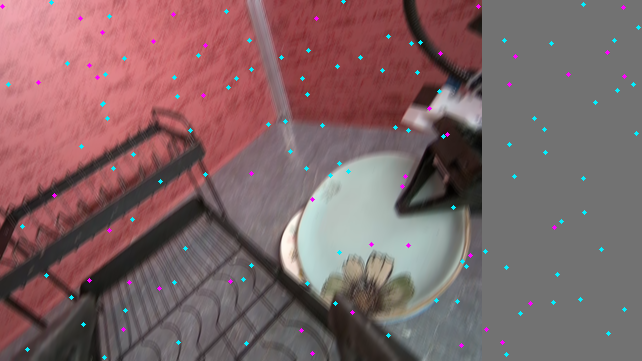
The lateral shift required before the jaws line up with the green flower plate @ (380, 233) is 21.0 cm right.
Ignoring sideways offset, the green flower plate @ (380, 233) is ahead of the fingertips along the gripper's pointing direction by 16.5 cm.
